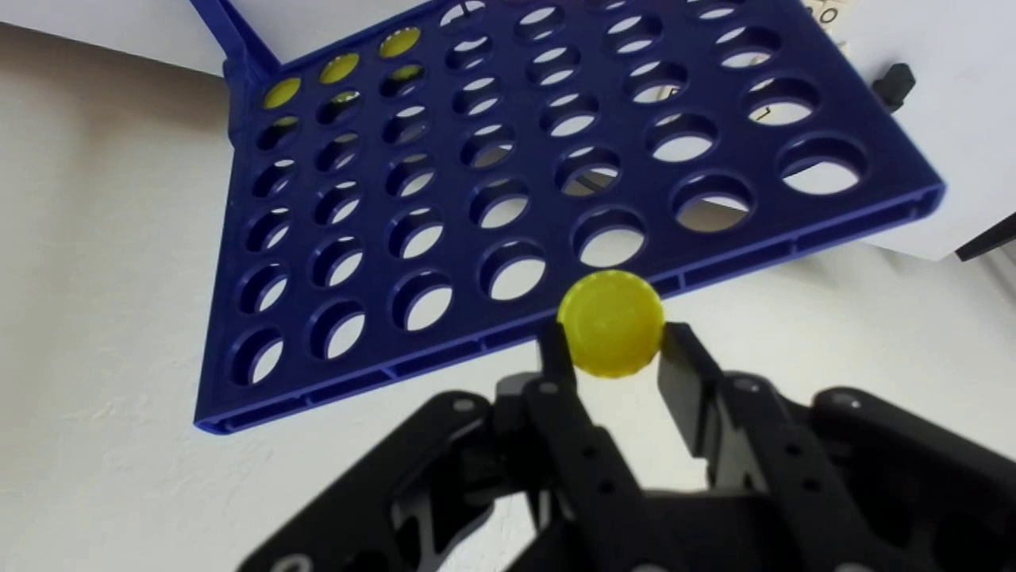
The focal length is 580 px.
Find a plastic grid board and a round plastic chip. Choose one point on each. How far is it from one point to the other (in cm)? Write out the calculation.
Plastic grid board: pixel (795, 223), depth ≈ 17.0 cm
Round plastic chip: pixel (612, 308), depth ≈ 16.8 cm
Difference in the image plane ≈ 5.9 cm
Depth difference = 17.0 - 16.8 = 0.2 cm
Distance = √(difference in the image plane² + depth difference²) = √(5.9² + 0.2²) = 5.9 cm
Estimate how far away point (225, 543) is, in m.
0.28
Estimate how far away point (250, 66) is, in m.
0.32
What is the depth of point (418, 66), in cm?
27.6
